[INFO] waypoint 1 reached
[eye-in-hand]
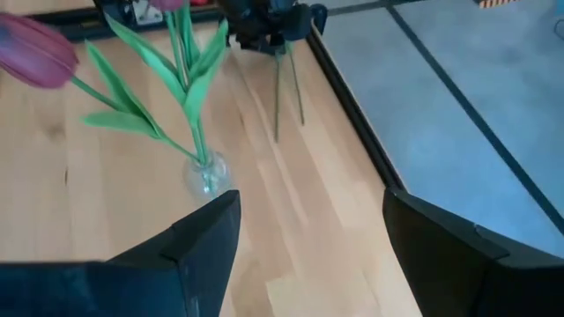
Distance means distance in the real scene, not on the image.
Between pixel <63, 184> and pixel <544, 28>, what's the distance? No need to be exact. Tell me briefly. Around 116 in, point to point.
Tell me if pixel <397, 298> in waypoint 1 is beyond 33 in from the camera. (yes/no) No
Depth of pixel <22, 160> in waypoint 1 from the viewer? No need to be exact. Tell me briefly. The camera is 17 in from pixel <22, 160> in waypoint 1.
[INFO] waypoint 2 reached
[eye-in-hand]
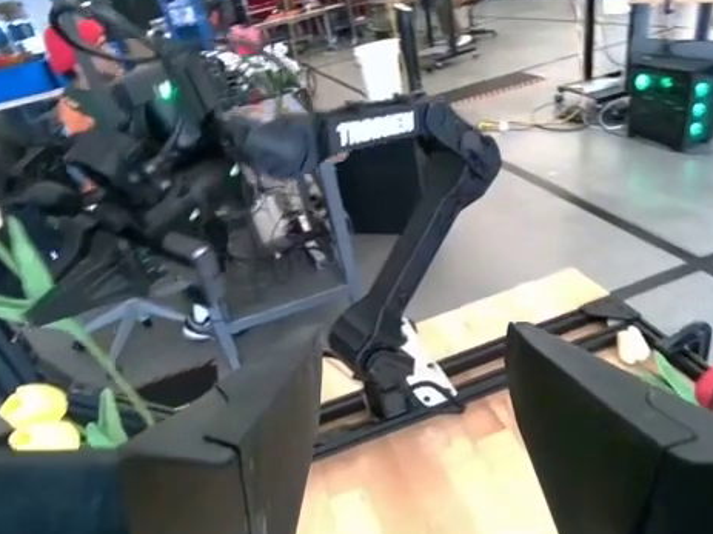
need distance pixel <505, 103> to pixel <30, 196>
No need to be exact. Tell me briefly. About 178 in.
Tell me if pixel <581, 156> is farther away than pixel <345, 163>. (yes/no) Yes
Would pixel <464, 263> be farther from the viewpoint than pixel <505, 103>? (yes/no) No
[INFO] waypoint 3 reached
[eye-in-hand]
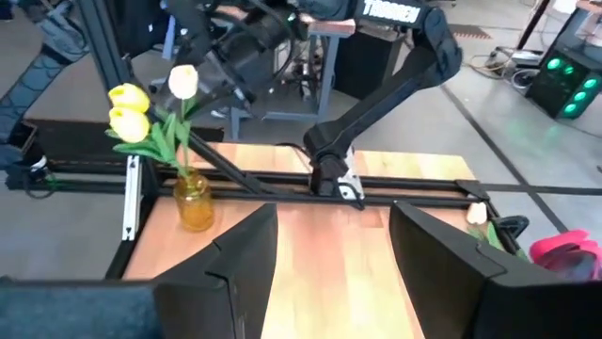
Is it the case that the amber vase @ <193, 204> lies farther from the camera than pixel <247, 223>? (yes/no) Yes
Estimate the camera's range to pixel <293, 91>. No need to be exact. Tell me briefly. It's 89 in away.
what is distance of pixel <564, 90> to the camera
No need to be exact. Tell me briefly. It's about 106 in away.
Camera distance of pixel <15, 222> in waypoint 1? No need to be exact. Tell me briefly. 16 in, roughly.
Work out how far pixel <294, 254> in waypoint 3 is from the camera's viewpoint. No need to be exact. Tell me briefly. Looks like 22 in.
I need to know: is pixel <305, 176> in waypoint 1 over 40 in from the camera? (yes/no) No
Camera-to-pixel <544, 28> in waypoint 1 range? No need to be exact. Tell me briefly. It's 82 in away.
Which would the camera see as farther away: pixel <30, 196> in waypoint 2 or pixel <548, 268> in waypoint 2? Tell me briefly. I think pixel <548, 268> in waypoint 2.
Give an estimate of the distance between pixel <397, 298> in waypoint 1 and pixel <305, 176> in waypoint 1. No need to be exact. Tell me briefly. Somewhere around 9 in.
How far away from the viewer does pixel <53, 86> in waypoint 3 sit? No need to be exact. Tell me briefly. Maybe 98 in.
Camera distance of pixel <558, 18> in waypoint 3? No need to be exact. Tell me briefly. Approximately 137 in.
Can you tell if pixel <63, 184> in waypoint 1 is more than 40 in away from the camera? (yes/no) No
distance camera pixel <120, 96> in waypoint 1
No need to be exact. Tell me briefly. Depth: 9 in.
